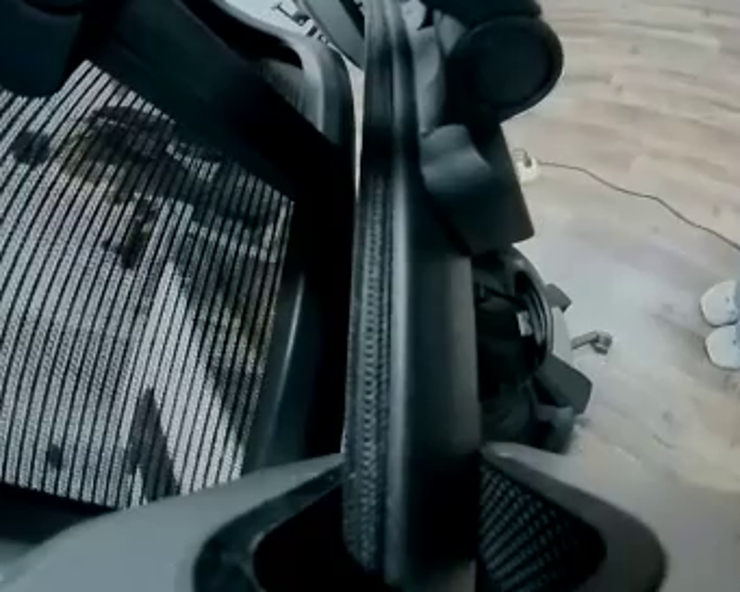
> is the spot at pixel <565, 259> behind the spot at pixel <691, 354> depth-wise
Answer yes or no.
Yes.
> is the spot at pixel <604, 423> behind the spot at pixel <589, 259> depth-wise
Answer yes or no.
No.
> What is the distance between the spot at pixel <691, 354> and the spot at pixel <630, 369>, measured point to point in inches?
7.0
> How much is the distance from the spot at pixel <565, 259> to the spot at pixel <589, 259> in inches?
3.1
> From the camera, how far is the spot at pixel <630, 369> in inches?
29.2
> What distance is the spot at pixel <678, 272> from the camera at in inches?
28.2
> What depth does the camera see the spot at pixel <593, 439> at in inches?
29.6
> Determine the distance from the spot at pixel <678, 272> to the spot at pixel <593, 439>. [inches]
21.7
